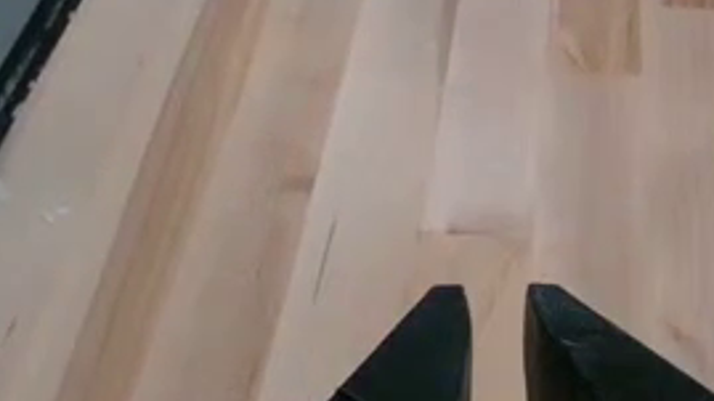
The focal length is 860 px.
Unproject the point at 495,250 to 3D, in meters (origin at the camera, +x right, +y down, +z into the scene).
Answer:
(0.053, 0.019, 0.330)

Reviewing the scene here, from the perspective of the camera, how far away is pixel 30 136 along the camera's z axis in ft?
1.27

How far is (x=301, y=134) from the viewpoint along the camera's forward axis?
0.37 meters

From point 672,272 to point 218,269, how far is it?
0.562 ft

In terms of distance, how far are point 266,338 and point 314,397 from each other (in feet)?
0.10

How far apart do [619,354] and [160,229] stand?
0.937 ft

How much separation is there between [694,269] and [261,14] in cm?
23.3

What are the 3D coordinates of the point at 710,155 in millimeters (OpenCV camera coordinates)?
(146, -19, 347)

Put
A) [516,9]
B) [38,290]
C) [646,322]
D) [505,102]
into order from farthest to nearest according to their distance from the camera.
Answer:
[516,9], [505,102], [38,290], [646,322]

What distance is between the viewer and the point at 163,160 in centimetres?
37.2

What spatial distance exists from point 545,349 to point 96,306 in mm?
269

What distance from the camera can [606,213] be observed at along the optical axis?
0.34m

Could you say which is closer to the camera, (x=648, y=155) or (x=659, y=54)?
(x=648, y=155)

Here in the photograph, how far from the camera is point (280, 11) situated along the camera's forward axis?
1.388 ft

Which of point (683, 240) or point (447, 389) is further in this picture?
point (683, 240)

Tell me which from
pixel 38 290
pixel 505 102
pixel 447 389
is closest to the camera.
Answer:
pixel 447 389

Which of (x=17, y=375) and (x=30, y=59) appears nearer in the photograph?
(x=17, y=375)

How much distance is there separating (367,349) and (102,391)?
3.68 inches

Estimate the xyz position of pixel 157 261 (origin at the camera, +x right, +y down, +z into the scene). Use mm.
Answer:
(-76, 23, 341)

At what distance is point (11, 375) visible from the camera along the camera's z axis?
1.043 ft

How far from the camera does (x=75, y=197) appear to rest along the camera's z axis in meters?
0.36

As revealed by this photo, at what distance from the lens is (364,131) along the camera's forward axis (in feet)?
1.22

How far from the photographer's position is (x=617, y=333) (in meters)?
0.09
